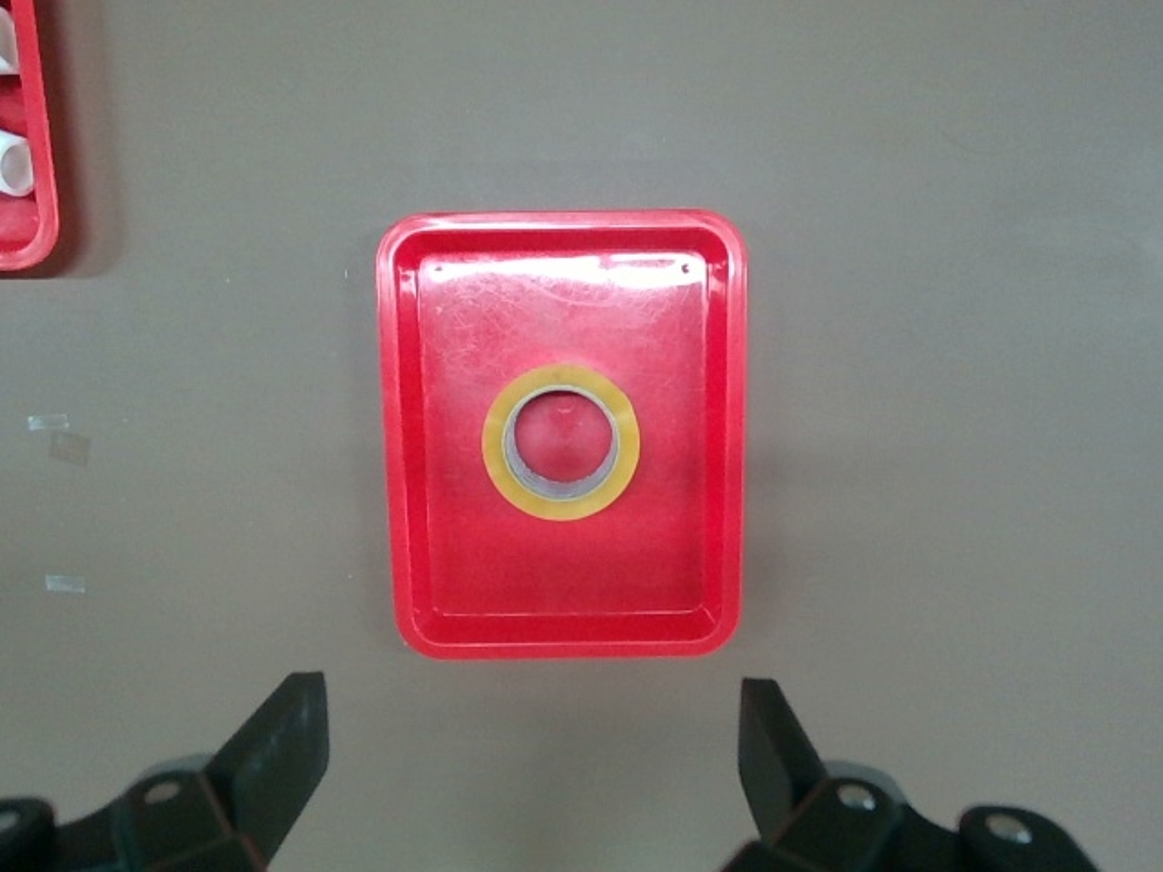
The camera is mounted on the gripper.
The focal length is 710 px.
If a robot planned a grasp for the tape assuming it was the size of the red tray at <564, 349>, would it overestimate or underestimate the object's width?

overestimate

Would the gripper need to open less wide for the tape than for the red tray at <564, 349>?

yes

